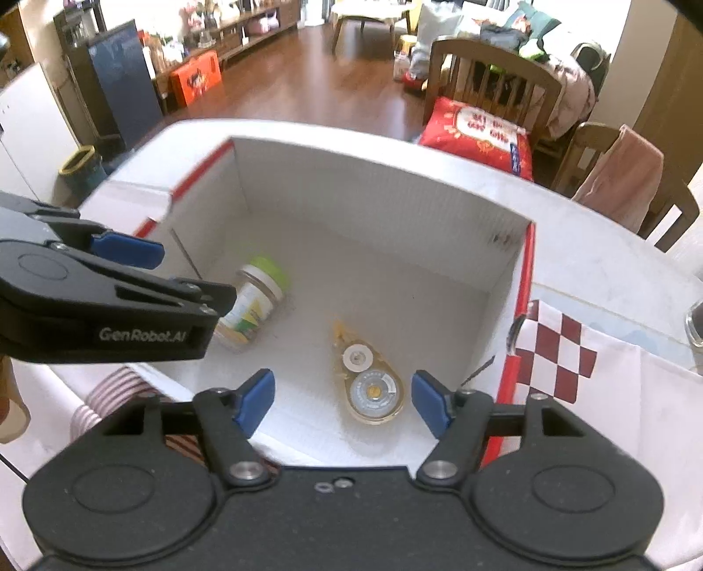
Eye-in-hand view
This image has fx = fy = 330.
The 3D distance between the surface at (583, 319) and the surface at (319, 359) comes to 285 millimetres.
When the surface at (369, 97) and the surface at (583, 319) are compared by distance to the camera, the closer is the surface at (583, 319).
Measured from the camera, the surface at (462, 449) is 64 millimetres away.
